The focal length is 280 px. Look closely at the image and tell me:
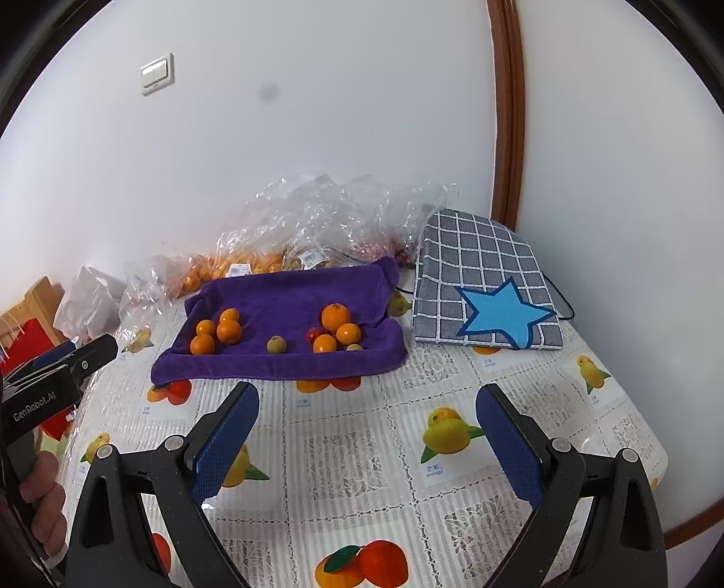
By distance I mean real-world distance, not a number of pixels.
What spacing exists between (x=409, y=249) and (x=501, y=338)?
0.768 feet

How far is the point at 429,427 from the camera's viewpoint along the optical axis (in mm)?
275

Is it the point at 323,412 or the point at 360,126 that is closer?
the point at 323,412

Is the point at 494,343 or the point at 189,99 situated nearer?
the point at 494,343

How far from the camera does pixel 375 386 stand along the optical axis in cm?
32.9

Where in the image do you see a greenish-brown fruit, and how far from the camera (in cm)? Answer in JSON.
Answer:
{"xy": [275, 345], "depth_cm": 36.2}

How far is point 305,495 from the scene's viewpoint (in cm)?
21.6

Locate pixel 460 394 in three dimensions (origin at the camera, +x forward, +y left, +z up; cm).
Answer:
(30.6, -11.8, -12.0)

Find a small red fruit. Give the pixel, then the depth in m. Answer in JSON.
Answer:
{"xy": [313, 335], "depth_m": 0.380}

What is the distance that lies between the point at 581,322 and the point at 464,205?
407 mm

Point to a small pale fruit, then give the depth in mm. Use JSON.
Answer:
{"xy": [354, 347], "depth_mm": 349}

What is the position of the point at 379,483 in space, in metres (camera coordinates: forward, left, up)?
(0.225, -0.016, -0.184)

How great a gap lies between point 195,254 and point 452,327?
61.2 centimetres

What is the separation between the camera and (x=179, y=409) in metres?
0.297

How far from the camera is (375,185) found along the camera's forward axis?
45.2cm

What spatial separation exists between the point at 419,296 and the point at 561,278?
1.180 ft

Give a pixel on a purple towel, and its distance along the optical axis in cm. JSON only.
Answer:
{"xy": [290, 294], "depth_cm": 49.4}

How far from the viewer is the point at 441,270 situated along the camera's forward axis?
464mm

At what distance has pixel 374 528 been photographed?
0.187 metres

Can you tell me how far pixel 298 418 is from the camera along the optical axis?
295 millimetres

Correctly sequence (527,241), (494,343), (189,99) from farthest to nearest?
(527,241) → (189,99) → (494,343)

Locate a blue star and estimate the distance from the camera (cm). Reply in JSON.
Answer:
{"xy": [503, 314], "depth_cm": 38.3}
